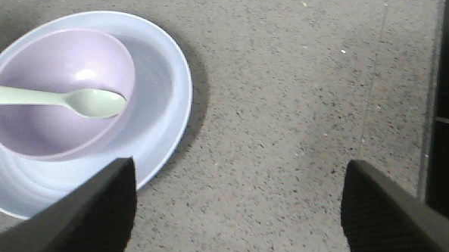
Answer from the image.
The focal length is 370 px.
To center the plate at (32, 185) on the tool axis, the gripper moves 0.190m left and 0.132m down.
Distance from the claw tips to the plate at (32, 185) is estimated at 0.301m.
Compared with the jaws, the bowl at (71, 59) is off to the left.
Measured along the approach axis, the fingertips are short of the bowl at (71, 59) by 0.273m.
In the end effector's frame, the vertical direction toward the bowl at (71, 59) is down.
